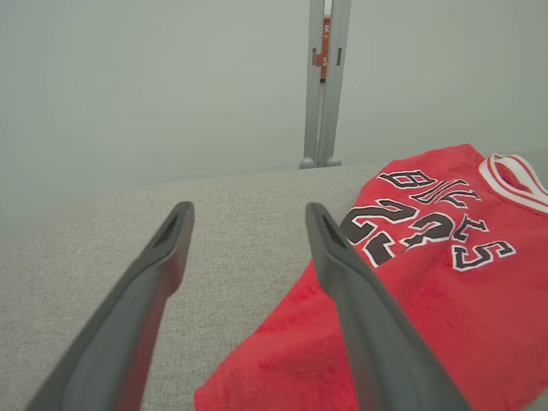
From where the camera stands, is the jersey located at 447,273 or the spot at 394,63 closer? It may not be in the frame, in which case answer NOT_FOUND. the jersey located at 447,273
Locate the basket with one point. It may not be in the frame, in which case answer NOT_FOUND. NOT_FOUND
